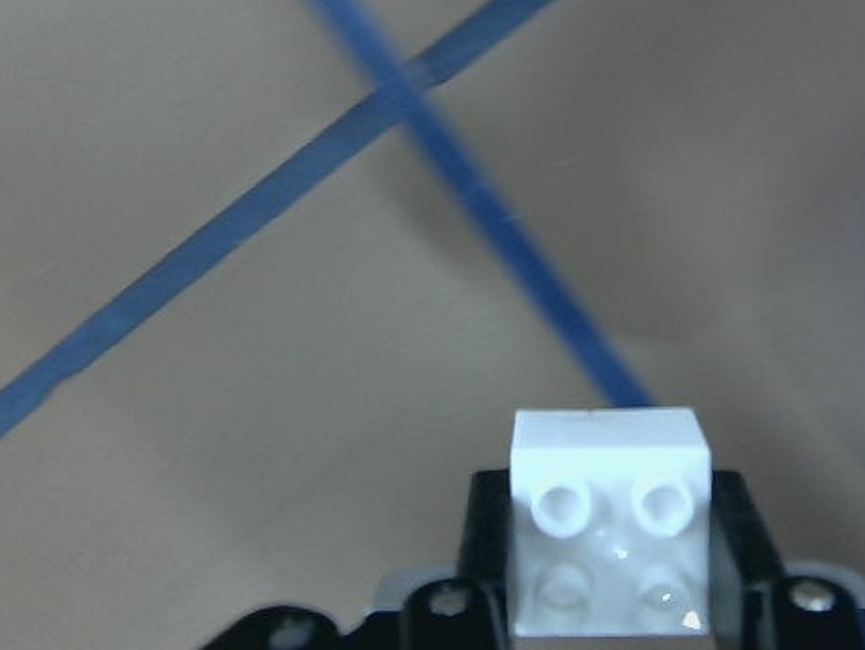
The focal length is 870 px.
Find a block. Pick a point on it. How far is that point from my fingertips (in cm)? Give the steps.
Where the fingertips would meet: pixel (615, 515), depth: about 16.0 cm
Block: pixel (607, 482), depth: about 14.3 cm
Ahead = object depth - fingertip depth = 14.3 - 16.0 = -1.7 cm
Right of the fingertips: about -0.3 cm
Down from the fingertips: about -1.2 cm
Distance = sqrt(ahead^2 + right^2 + down^2) = sqrt((-1.7)^2 + (-0.3)^2 + (-1.2)^2) = 2.1 cm
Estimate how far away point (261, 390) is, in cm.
24.6
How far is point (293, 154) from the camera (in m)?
0.239
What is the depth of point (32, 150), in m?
0.242
